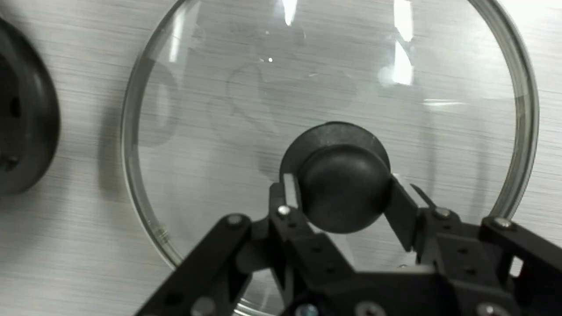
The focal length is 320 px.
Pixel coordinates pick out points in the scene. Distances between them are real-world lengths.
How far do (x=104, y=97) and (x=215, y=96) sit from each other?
0.279 ft

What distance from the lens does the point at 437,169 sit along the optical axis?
252 millimetres

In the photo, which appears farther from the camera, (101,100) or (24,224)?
(24,224)

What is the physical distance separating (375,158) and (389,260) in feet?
0.49

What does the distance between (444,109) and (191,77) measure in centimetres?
19.1

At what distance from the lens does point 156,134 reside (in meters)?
0.24

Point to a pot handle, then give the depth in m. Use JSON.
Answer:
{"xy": [33, 114], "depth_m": 0.127}

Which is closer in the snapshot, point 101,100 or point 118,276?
point 101,100

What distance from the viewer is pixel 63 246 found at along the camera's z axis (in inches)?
10.55

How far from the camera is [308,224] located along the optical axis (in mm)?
117

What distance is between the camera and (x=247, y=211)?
0.26m

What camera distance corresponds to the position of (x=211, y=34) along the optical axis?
233 millimetres

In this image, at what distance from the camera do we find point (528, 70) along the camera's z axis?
177mm

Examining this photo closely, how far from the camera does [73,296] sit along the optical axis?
10.90 inches

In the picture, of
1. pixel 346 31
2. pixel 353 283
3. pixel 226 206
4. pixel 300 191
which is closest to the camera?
pixel 353 283

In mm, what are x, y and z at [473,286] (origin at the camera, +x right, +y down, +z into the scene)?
(48, 32, 81)

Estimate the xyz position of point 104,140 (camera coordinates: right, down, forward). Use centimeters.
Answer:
(-13.8, -1.5, 25.0)

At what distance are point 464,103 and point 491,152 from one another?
0.145 feet
